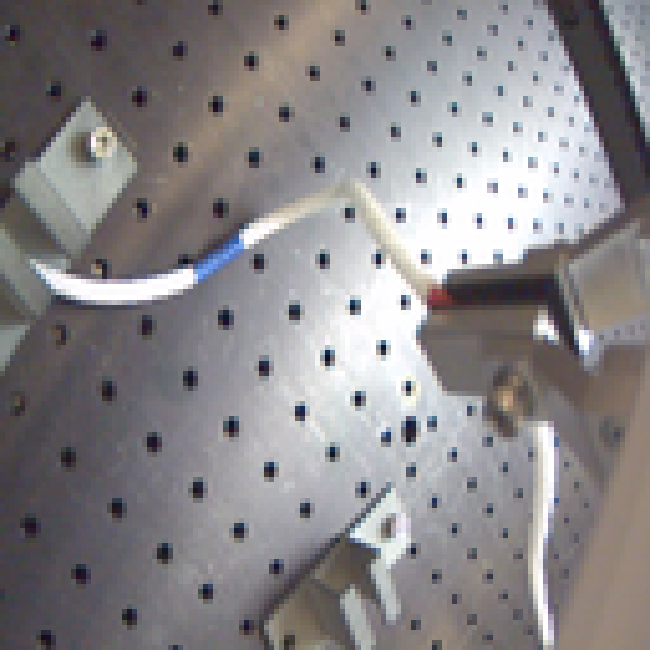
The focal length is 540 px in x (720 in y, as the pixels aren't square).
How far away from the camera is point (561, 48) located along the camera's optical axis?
0.370 m

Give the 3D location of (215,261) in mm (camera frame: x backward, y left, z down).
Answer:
(-198, 43, -19)

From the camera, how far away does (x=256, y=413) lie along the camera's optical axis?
0.710 feet

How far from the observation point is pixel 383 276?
0.258 meters

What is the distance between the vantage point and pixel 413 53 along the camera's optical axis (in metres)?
0.271

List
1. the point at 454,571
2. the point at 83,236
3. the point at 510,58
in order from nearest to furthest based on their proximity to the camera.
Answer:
the point at 83,236, the point at 454,571, the point at 510,58

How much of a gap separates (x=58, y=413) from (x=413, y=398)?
6.73 inches

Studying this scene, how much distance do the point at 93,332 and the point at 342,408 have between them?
11.4 cm

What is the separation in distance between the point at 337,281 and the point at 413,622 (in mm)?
150

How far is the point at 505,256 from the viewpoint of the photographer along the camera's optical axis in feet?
1.043

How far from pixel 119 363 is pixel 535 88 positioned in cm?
30.6

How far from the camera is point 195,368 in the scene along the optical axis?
7.89 inches

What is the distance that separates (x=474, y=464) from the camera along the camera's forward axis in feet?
0.988

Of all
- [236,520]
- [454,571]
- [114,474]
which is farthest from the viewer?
[454,571]

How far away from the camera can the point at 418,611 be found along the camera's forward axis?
274 mm

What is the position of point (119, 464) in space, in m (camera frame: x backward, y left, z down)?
(-0.182, 0.076, 0.037)

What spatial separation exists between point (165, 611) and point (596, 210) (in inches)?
15.15

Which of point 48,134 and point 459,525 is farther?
point 459,525

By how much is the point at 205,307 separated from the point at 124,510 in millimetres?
66

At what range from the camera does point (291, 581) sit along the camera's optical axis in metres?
0.226

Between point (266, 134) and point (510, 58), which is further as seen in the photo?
point (510, 58)

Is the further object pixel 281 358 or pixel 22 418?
pixel 281 358

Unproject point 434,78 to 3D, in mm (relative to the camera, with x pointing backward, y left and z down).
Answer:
(-280, -58, -105)
